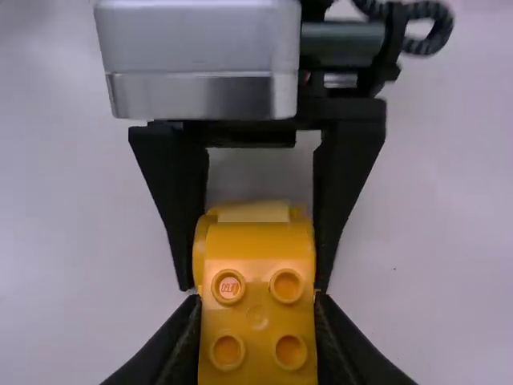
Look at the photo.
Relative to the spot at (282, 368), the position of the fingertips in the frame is higher.
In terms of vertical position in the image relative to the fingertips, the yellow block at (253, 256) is further up.
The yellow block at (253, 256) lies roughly 17 millimeters from the fingertips.
